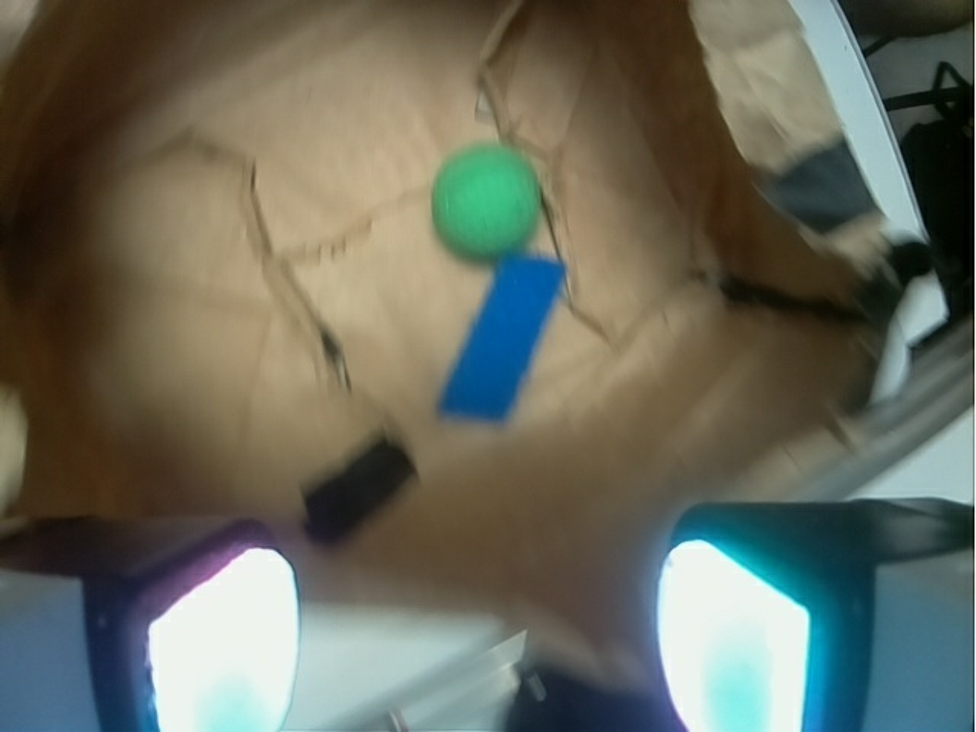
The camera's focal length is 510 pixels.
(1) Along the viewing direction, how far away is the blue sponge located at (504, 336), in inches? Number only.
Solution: 7.7
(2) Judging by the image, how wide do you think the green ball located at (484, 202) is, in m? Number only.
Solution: 0.038
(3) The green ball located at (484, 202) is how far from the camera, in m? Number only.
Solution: 0.171
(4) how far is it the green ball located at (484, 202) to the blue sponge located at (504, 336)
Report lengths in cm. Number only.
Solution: 5.1
